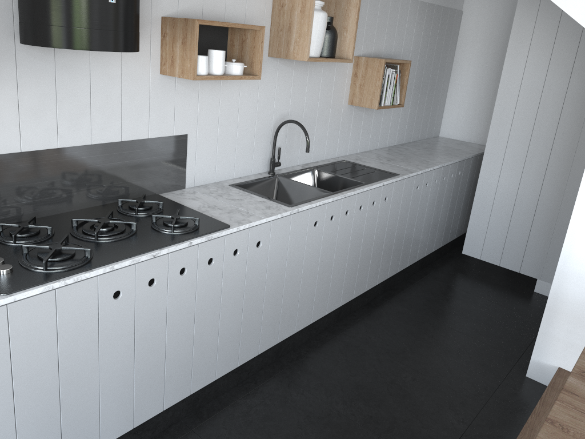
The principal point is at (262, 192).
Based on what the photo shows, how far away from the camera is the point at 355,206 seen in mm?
3002

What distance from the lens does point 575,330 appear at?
8.69 ft

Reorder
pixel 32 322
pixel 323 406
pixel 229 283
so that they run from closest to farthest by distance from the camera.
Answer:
pixel 32 322 → pixel 229 283 → pixel 323 406

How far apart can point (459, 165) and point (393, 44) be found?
1111mm

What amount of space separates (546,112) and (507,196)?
27.0 inches

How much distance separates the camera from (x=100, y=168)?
7.56 ft

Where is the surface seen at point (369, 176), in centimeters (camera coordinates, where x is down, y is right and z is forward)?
(-10, 70, 330)

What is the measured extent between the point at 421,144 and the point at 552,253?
1.41m

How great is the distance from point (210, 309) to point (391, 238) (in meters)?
1.68

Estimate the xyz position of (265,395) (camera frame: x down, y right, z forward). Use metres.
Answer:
(1.01, 0.02, 2.53)

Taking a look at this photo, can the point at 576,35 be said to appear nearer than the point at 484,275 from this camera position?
Yes

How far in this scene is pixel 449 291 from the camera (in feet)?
12.4

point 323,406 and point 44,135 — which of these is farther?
point 323,406

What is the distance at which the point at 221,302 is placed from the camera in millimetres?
2300

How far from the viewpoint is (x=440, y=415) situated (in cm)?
249

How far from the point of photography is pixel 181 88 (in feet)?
8.29

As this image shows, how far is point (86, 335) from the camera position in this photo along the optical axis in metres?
1.79

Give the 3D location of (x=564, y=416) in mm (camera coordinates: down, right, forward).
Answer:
(546, 734, 1229)

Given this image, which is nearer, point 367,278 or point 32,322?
point 32,322

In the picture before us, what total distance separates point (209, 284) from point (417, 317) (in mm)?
1781

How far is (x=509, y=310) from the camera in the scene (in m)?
3.58

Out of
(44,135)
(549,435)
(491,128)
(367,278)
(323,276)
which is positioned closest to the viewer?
(549,435)

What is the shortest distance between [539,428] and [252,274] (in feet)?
4.79
